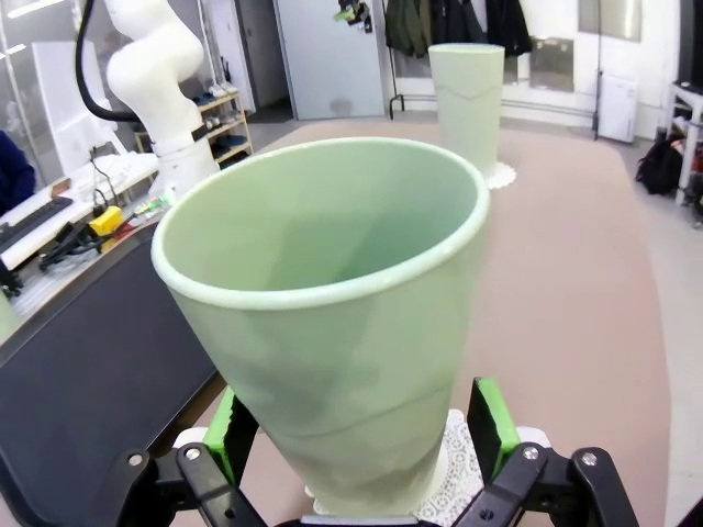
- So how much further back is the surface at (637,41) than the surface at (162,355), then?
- 2.123 m.
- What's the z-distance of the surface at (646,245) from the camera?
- 0.317 m.
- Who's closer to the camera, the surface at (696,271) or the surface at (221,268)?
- The surface at (221,268).
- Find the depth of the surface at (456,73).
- 0.375 m.
